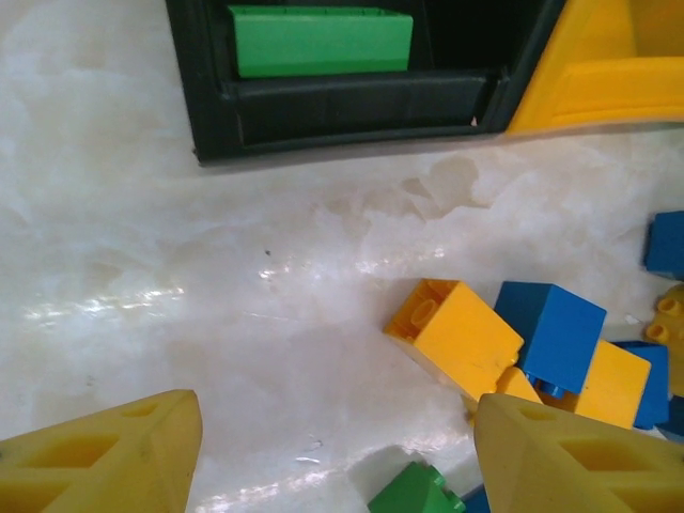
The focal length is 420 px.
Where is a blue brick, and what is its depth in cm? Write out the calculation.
Location: (559, 325)
Endpoints: (528, 377), (558, 287)
Span in pixels = sqrt((558 - 528)^2 + (377 - 287)^2) = 95 px
Real span: about 3.9 cm
Depth = focal length * real span / span in pixels = 420 * 3.9 / 95 = 17.2 cm
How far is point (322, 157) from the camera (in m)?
0.18
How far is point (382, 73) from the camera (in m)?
0.14
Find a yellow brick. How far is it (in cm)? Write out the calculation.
Location: (445, 326)
Endpoints: (408, 297), (502, 371)
Span in pixels = sqrt((502 - 408)^2 + (371 - 297)^2) = 120 px
Real span: about 4.8 cm
Depth = focal length * real span / span in pixels = 420 * 4.8 / 120 = 16.8 cm
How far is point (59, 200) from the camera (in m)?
0.15
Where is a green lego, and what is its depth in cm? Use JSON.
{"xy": [417, 491], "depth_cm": 17.5}
